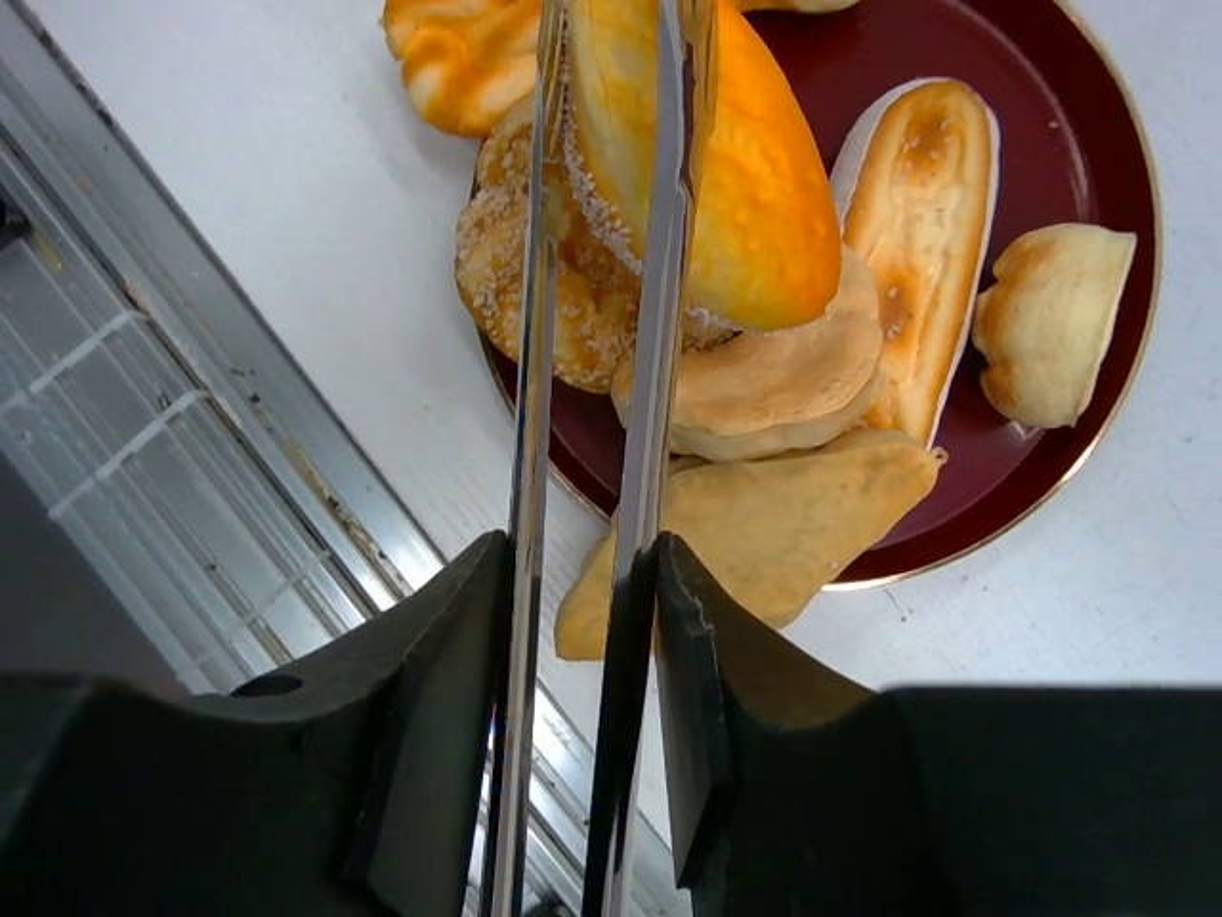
Which of these two is further from the camera: the glossy orange roll at (x=757, y=182), the oval roll at (x=928, y=211)?
The oval roll.
What is the true 3D distance from the flat wedge at (x=793, y=537) to the small bun at (x=1051, y=316)?
12.8cm.
What's the depth to the sesame bun at (x=503, y=268)?
26.5cm.
How long is the small bun at (x=1051, y=316), measured along its longest visible side?
7.9cm.
The small bun at (x=1051, y=316): how wide?
5.2cm.
